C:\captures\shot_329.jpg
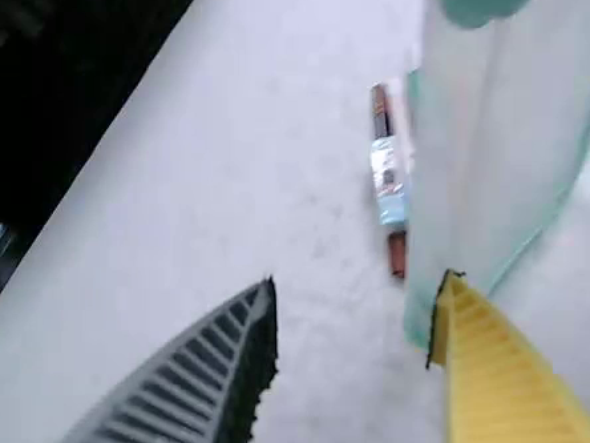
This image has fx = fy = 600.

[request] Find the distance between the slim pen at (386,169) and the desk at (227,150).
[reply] 15.2 cm
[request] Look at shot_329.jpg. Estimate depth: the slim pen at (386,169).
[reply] 37.2 cm
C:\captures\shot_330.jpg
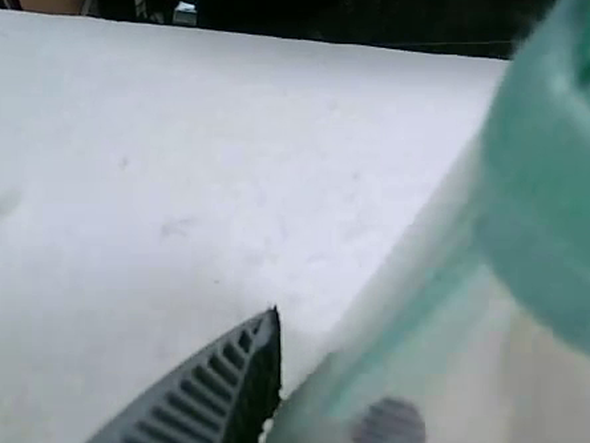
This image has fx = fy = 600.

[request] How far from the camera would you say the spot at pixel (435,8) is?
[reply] 59.9 cm
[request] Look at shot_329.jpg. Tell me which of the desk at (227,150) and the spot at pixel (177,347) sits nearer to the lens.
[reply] the spot at pixel (177,347)
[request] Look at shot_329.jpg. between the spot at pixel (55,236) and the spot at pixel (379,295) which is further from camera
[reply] the spot at pixel (55,236)
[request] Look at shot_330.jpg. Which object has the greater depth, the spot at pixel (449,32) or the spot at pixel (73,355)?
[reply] the spot at pixel (449,32)
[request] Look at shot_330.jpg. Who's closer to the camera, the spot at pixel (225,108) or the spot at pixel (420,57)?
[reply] the spot at pixel (225,108)
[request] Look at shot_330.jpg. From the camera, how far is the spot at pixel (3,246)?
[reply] 30.1 cm
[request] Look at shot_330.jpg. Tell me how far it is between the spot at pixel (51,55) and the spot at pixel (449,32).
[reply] 39.5 cm
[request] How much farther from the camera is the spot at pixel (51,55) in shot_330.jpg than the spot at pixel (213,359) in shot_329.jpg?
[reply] 30.9 cm
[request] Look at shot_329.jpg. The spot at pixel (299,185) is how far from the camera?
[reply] 42.5 cm
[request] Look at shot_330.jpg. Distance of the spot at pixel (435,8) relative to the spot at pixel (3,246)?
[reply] 47.1 cm
